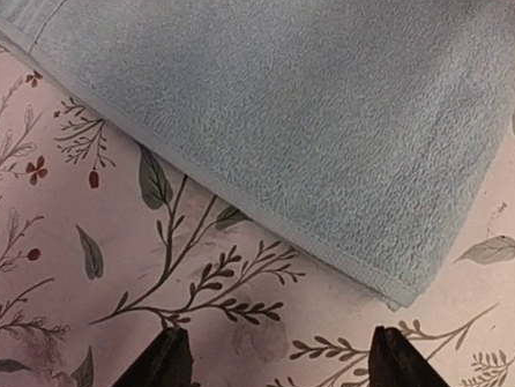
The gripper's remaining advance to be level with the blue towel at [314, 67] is 4.1 in.
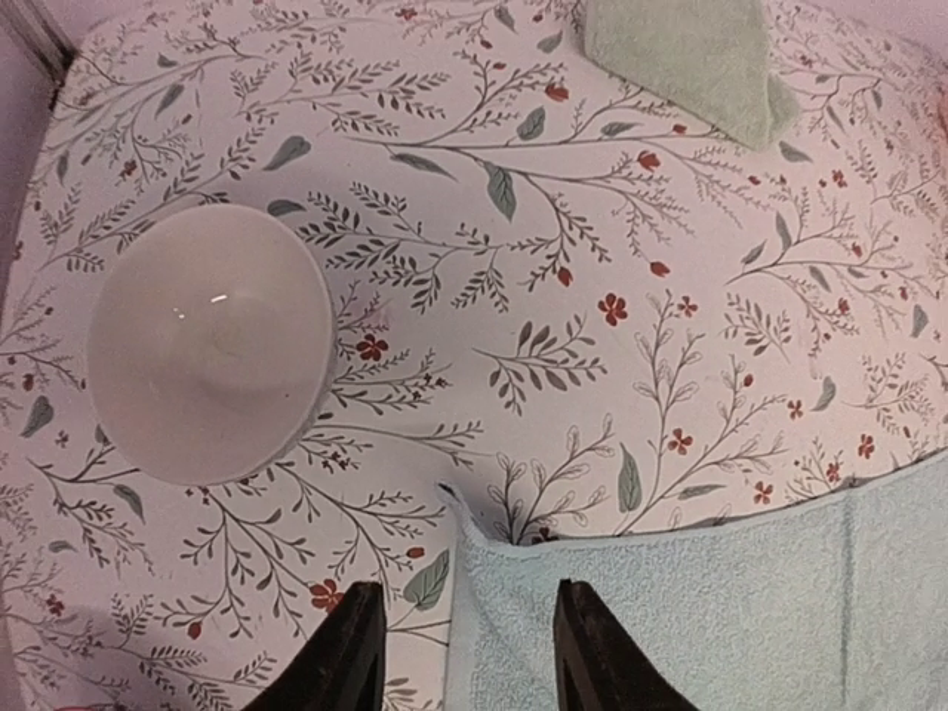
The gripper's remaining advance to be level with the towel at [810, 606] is 3.0 in.
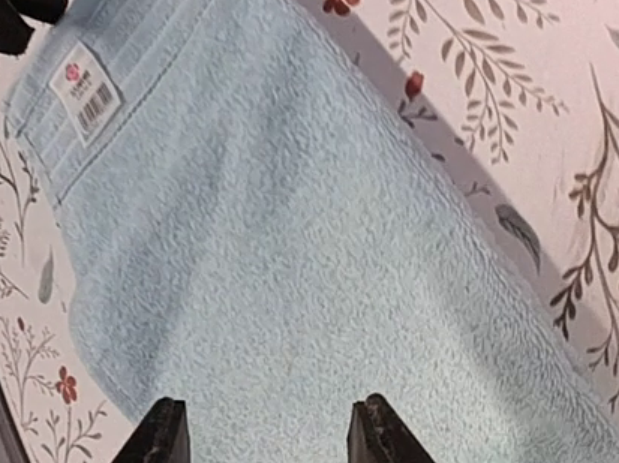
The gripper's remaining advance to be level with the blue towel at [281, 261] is 3.2 in.
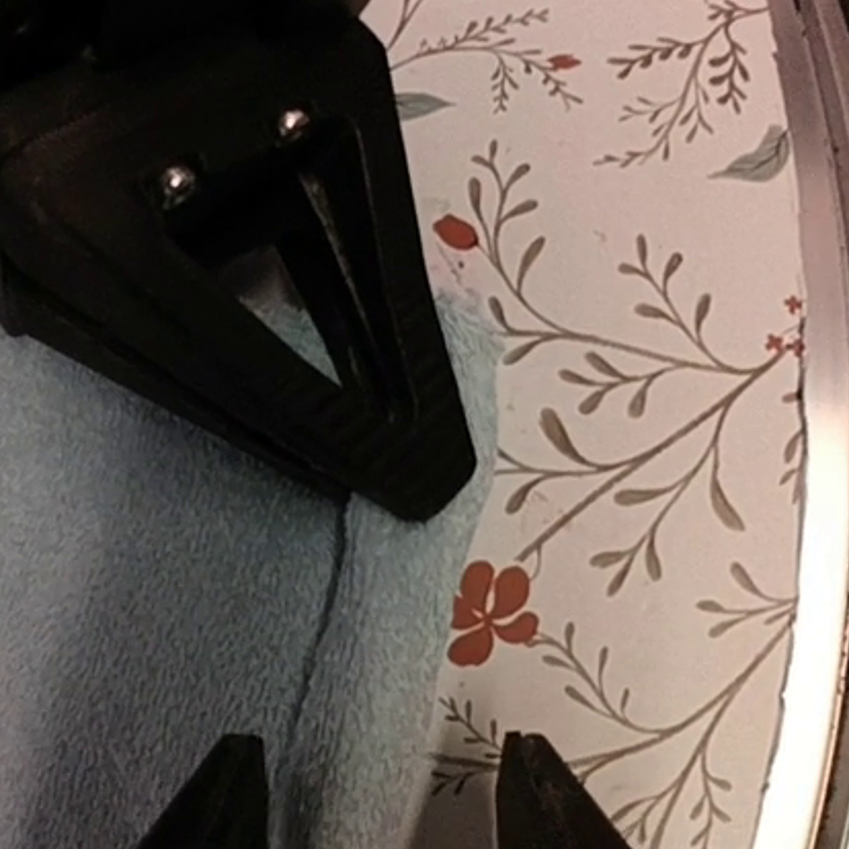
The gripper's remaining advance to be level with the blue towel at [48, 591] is 1.3 in.
